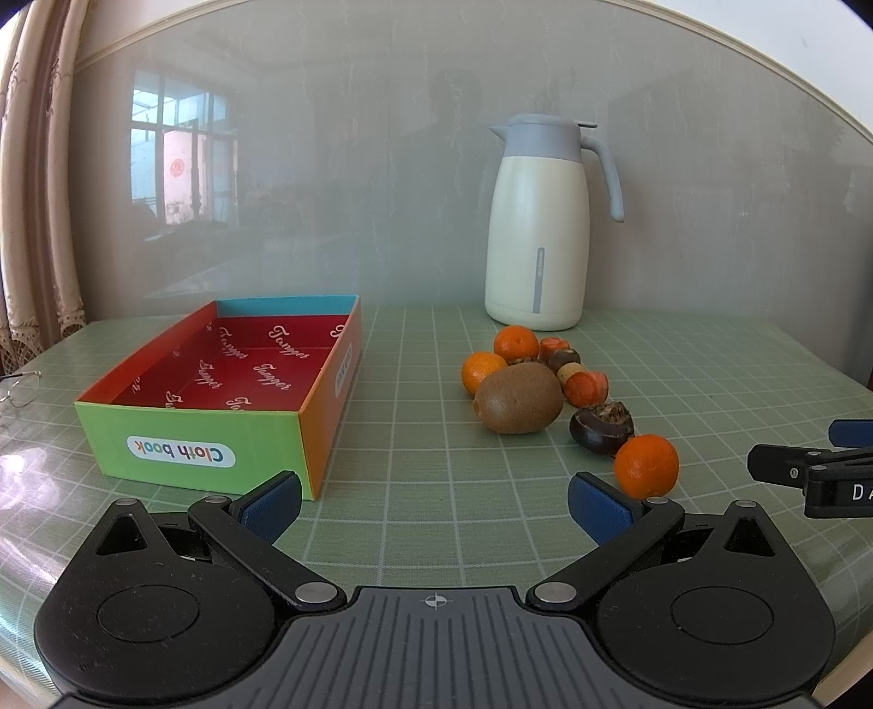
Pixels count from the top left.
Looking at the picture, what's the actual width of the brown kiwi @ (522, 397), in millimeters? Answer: Probably around 59 mm.
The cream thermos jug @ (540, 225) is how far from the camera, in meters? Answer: It's about 0.427 m away.
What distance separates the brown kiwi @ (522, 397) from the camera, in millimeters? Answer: 260 mm from the camera.
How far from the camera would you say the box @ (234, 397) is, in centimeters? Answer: 31.3 cm, roughly.
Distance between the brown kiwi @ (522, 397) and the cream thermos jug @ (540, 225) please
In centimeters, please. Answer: I get 25.6 cm.
